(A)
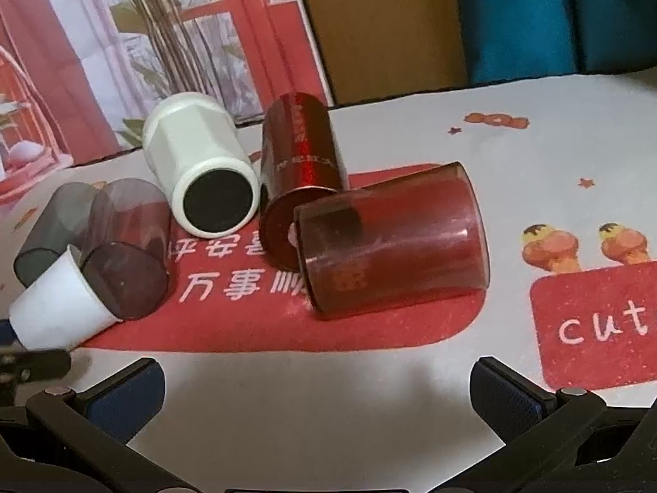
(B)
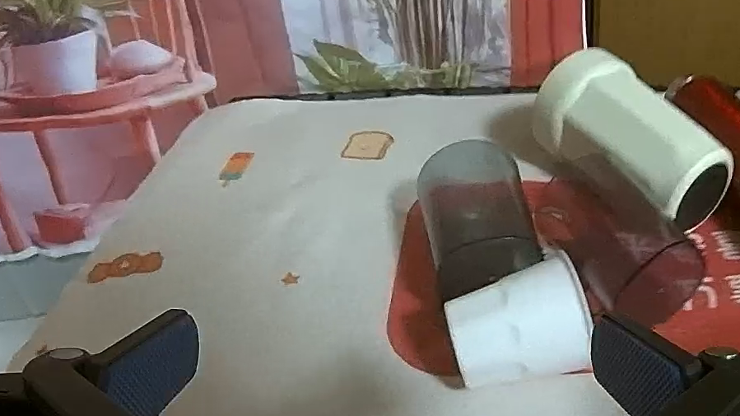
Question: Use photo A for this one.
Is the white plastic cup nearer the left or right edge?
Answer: Left.

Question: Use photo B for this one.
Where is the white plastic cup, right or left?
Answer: Right.

